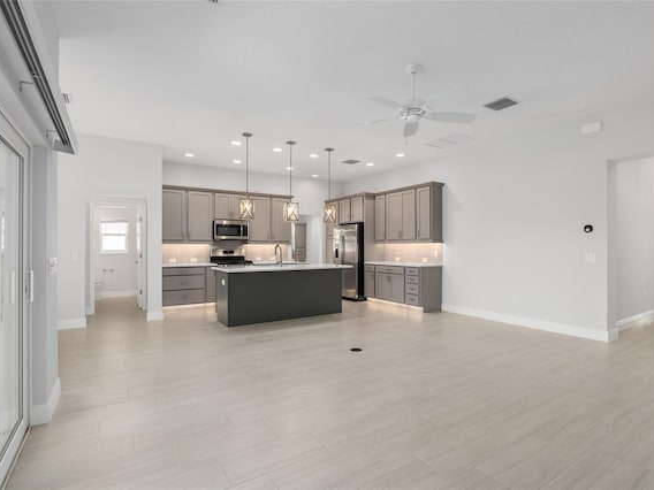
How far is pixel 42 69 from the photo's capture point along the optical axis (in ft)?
5.71

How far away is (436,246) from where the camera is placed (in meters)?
7.57

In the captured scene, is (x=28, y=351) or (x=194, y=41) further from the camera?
(x=194, y=41)

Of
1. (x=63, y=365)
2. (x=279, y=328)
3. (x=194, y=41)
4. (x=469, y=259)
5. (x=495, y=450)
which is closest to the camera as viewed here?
(x=495, y=450)

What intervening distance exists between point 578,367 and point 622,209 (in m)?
3.39

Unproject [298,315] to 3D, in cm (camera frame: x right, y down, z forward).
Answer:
(-48, 123, 649)

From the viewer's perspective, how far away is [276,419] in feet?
9.17

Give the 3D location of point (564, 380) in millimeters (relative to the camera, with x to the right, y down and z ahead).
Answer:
(2269, 1290, 3500)

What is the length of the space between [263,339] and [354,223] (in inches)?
173

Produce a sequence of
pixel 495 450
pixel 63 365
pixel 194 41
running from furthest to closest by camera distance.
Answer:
pixel 63 365 > pixel 194 41 > pixel 495 450

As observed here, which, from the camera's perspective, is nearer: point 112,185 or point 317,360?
point 317,360

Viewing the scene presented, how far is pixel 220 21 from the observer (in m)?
3.01

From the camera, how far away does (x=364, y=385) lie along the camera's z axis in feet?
11.2

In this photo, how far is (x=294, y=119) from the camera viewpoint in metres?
5.28

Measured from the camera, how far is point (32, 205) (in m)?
2.78

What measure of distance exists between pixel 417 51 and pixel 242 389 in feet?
11.4

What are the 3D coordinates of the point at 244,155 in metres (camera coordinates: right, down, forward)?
(-1.63, -1.78, 7.48)

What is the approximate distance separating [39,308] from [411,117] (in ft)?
11.8

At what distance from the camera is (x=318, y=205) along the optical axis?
33.0ft

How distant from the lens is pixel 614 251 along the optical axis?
5015mm

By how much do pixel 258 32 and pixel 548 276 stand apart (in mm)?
5134

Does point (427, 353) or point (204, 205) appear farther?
point (204, 205)

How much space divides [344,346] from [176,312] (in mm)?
4053
